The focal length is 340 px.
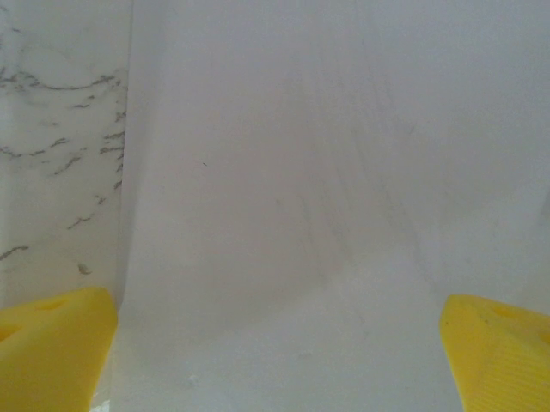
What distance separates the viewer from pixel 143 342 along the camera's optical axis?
0.10 meters

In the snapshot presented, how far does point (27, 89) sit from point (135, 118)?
25 millimetres

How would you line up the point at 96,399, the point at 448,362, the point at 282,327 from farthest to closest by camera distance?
the point at 448,362 → the point at 282,327 → the point at 96,399

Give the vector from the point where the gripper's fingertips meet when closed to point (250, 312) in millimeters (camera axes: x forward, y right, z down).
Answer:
(14, -9, 5)

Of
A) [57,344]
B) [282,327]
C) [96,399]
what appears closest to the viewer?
[57,344]

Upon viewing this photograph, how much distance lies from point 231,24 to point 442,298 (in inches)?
5.29

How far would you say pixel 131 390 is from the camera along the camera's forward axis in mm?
96

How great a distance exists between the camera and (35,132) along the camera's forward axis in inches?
3.21

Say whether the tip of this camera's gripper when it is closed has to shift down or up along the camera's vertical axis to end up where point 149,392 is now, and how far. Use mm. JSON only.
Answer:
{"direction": "down", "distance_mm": 26}

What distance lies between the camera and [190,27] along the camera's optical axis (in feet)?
0.31

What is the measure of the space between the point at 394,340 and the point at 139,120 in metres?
0.12

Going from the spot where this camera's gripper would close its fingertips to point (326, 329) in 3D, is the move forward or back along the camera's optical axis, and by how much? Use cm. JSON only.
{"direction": "forward", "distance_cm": 2.6}

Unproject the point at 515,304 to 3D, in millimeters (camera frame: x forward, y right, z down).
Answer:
(166, 120, 50)

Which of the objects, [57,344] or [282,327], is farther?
[282,327]

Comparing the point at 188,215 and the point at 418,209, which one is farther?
the point at 418,209

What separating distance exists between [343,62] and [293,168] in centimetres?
4.1

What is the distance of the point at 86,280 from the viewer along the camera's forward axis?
0.292 feet

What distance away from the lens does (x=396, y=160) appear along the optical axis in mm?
127

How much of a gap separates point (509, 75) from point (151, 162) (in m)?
0.16

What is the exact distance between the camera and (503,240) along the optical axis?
0.16m

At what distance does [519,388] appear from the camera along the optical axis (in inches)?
2.59

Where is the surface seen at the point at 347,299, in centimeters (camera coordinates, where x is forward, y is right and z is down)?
(12.4, 2.7, 3.5)

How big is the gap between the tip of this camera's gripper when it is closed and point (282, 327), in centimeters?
2.2

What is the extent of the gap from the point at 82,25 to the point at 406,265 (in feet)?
0.44

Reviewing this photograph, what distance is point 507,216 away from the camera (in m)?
0.16

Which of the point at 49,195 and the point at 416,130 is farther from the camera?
the point at 416,130

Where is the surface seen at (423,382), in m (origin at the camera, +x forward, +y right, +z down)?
(0.144, 0.065, 0.077)
